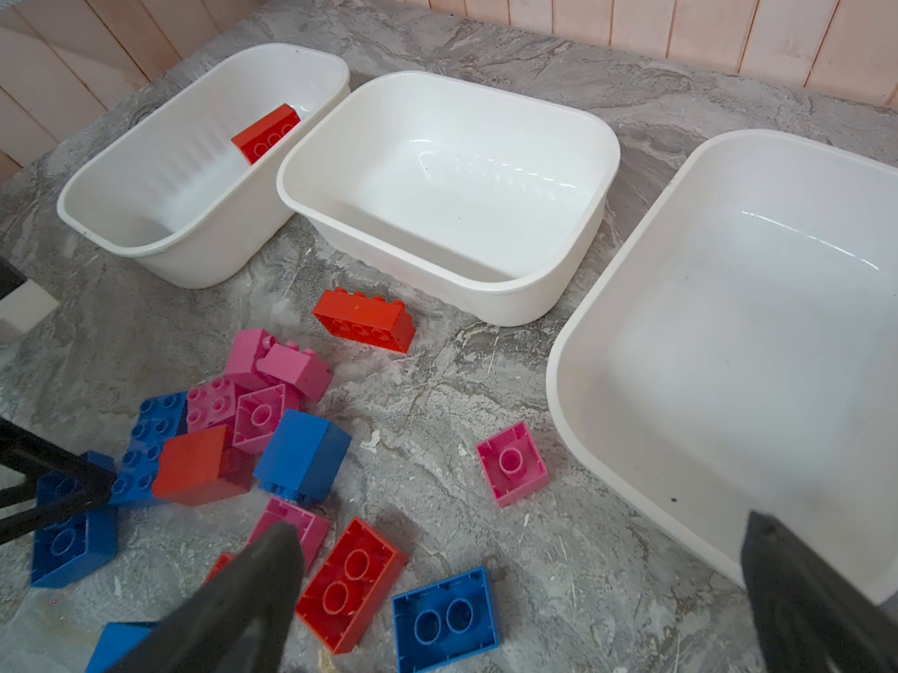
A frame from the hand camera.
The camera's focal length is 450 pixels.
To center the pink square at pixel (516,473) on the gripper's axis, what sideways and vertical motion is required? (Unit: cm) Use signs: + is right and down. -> [0.4, 11.0]
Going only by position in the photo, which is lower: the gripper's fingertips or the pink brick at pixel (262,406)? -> the gripper's fingertips
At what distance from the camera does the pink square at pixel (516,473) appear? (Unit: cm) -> 24.7
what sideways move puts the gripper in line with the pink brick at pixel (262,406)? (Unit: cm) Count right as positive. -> -15.9
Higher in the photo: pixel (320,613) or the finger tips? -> the finger tips
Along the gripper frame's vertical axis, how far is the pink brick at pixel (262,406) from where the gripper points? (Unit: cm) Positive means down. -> 10.7
